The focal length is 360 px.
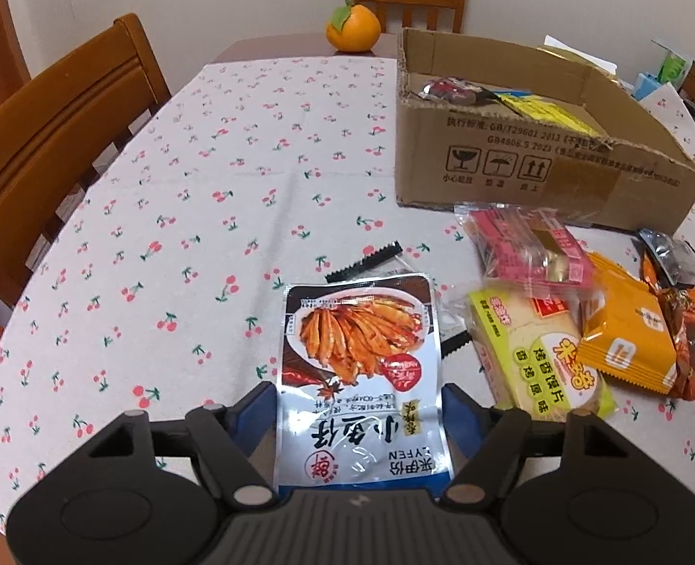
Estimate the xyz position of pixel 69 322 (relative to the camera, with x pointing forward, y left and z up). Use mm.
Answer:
(191, 189, -24)

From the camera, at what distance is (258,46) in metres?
0.520

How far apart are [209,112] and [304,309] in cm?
30.3

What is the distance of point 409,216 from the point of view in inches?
9.36

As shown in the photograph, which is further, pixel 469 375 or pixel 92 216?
pixel 92 216

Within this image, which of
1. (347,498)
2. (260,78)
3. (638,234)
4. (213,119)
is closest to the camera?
(347,498)

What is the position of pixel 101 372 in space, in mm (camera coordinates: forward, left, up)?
(170, 144, -50)

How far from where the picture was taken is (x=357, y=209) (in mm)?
242

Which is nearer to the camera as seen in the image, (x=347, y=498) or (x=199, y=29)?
(x=347, y=498)

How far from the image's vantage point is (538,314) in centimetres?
16.7

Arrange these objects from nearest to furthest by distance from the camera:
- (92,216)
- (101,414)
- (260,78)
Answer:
(101,414), (92,216), (260,78)

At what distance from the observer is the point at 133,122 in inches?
16.17

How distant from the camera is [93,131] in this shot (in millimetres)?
348

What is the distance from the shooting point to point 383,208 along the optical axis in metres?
0.243

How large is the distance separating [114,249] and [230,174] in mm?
109

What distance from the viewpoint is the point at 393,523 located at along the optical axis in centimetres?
5.0

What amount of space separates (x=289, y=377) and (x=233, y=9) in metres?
1.403

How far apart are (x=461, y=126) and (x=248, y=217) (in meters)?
0.150

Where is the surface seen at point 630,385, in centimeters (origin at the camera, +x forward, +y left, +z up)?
(15.7, -16.5, -5.8)

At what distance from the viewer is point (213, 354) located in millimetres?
179

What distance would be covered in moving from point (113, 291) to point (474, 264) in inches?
9.24

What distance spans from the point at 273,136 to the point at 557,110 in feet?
0.944
